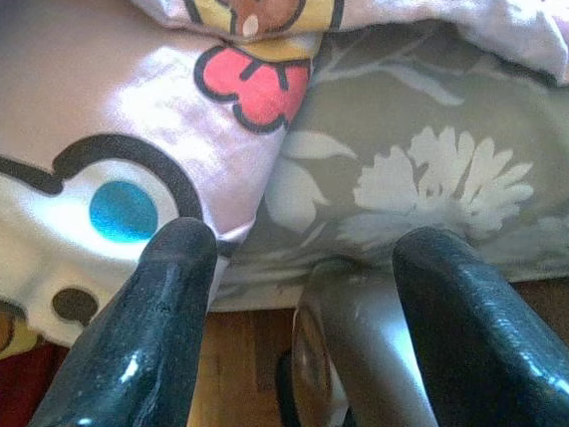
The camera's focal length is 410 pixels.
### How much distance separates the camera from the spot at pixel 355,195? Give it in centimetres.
The camera sees the spot at pixel 355,195 at a depth of 22.3 cm.

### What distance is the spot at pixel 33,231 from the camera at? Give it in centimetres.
The spot at pixel 33,231 appears at a camera distance of 16.1 cm.

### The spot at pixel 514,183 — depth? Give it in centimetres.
The spot at pixel 514,183 lies at roughly 23.2 cm from the camera.

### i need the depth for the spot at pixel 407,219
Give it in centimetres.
The spot at pixel 407,219 appears at a camera distance of 23.8 cm.

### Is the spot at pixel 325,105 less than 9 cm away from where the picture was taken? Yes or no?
No

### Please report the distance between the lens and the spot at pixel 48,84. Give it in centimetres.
The camera depth at the spot at pixel 48,84 is 15.9 cm.

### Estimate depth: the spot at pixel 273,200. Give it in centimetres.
The spot at pixel 273,200 is at a depth of 21.7 cm.

